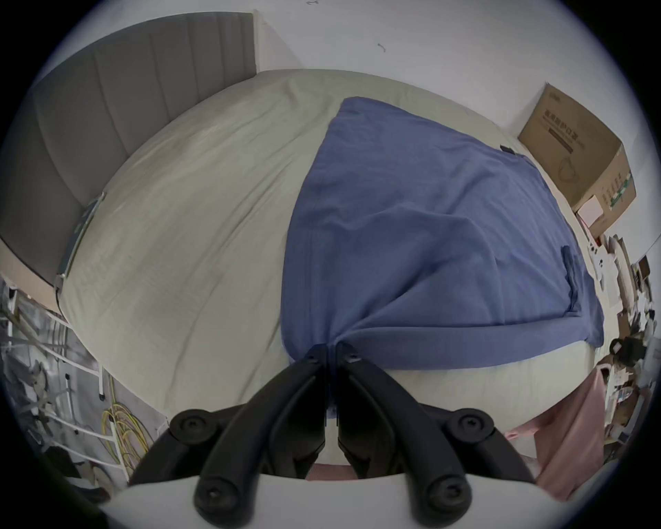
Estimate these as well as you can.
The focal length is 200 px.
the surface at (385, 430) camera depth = 5 centimeters
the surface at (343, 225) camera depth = 16 centimeters
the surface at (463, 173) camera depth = 23 centimeters
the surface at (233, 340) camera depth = 11 centimeters
